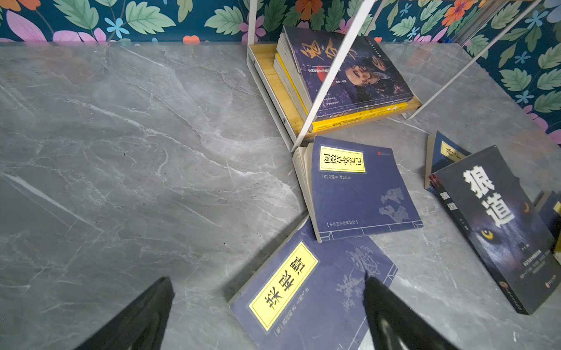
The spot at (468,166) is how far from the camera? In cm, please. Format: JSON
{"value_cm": 33.5}
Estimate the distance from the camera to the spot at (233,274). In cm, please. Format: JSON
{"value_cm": 22.8}
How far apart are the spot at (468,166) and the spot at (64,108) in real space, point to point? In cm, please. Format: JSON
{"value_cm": 63.7}
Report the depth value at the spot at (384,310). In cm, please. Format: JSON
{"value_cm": 7.8}
